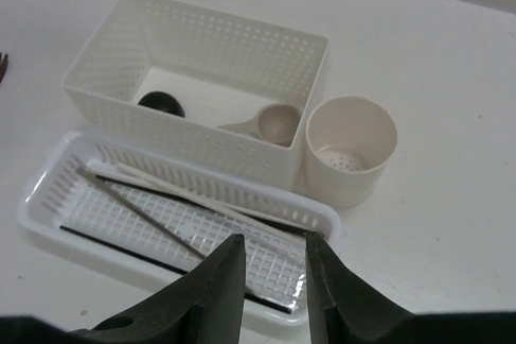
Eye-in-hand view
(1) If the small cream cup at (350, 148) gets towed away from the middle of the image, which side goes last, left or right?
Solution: left
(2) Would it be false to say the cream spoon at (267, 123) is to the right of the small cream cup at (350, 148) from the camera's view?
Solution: yes
